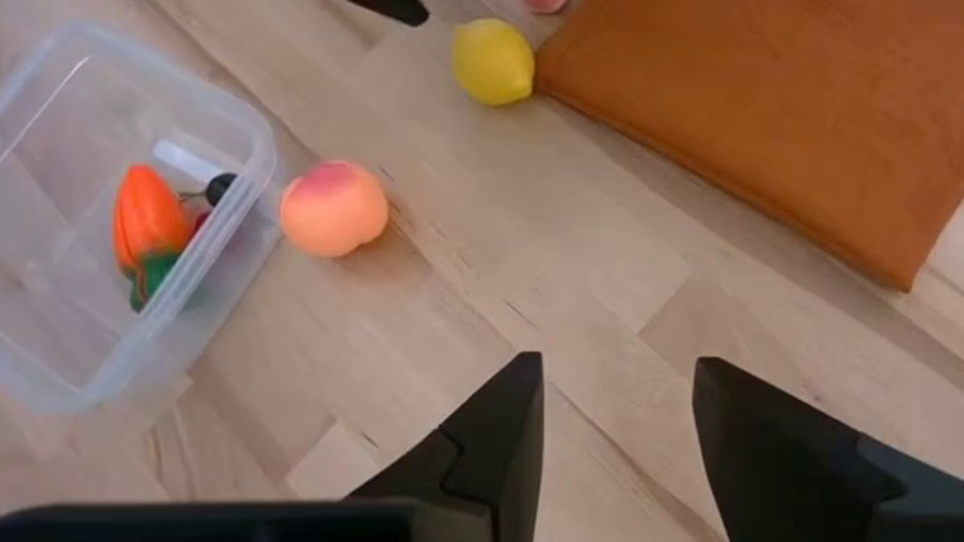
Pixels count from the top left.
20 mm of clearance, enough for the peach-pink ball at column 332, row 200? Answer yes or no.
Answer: No
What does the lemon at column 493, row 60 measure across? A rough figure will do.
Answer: roughly 44 mm
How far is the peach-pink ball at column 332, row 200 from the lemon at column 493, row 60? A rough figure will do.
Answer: It comes to 112 mm.
